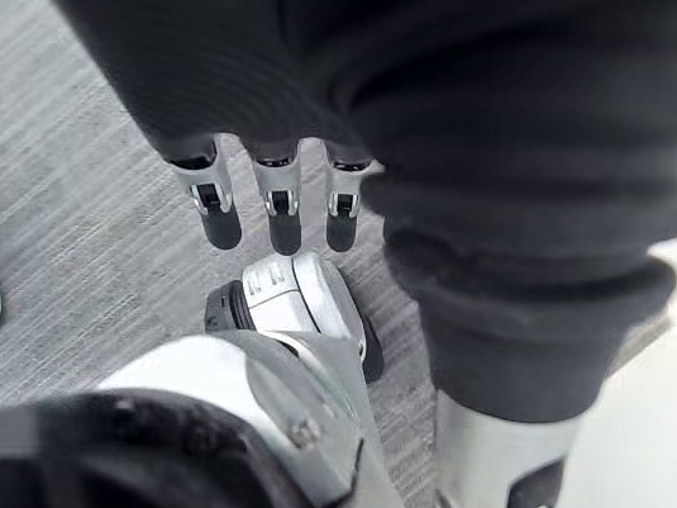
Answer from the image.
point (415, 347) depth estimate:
55.0 cm
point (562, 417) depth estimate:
7.5 cm
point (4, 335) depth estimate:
59.5 cm
